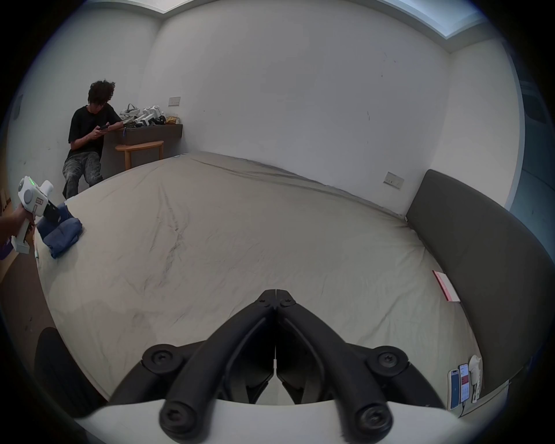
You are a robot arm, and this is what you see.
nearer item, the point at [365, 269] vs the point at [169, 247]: point at [169, 247]
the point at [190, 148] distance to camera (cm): 138.5
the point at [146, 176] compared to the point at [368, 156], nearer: point at [146, 176]
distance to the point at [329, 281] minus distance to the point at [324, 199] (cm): -53.9
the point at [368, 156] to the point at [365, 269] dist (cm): 97.7
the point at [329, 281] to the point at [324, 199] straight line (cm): 63.4
